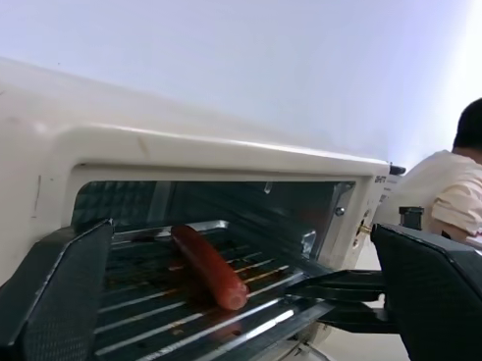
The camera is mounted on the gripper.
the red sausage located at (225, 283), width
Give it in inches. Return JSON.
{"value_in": 0.8}

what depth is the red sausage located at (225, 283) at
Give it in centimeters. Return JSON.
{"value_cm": 23.1}

